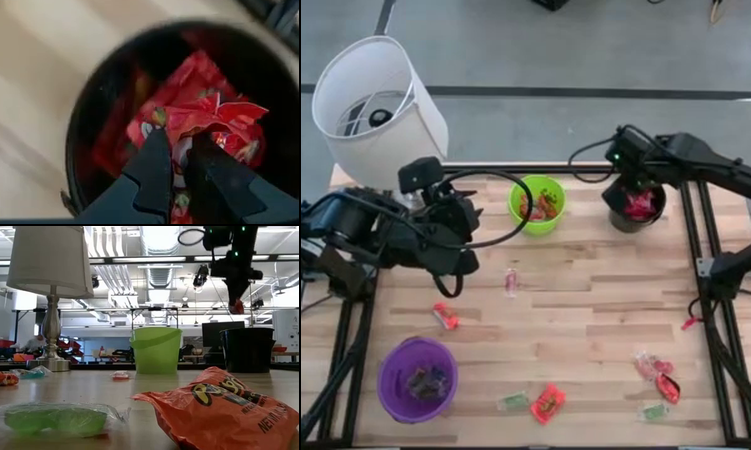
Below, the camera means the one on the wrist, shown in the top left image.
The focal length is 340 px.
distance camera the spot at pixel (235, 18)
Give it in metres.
0.315

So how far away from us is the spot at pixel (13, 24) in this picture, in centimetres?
27.7

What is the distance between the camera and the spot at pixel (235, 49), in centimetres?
21.8

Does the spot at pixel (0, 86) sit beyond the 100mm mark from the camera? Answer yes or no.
yes

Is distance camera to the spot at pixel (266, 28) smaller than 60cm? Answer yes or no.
yes

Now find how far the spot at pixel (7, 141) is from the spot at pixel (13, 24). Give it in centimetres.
9.5

